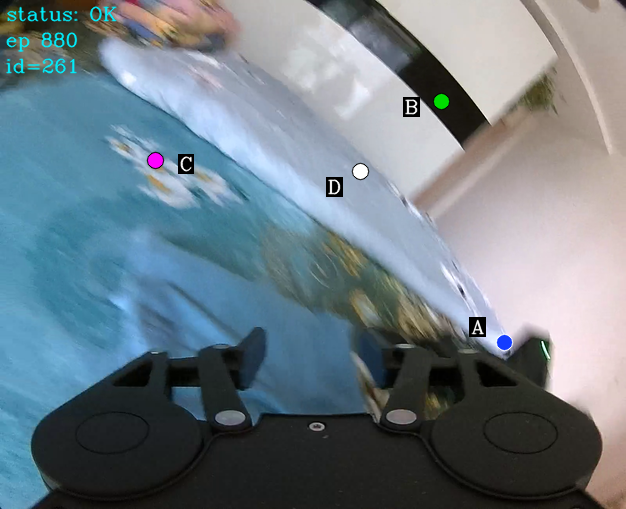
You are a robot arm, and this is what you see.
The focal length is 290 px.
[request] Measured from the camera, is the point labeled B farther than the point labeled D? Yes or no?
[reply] Yes.
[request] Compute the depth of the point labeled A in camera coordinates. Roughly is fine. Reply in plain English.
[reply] That's 0.84 meters.
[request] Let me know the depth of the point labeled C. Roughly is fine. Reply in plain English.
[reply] Roughly 0.35 meters from the viewpoint.
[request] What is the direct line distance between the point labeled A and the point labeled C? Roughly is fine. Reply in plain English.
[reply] Just about 1.09 meters.
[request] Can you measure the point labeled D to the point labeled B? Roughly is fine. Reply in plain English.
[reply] Roughly 1.10 meters in a straight line.
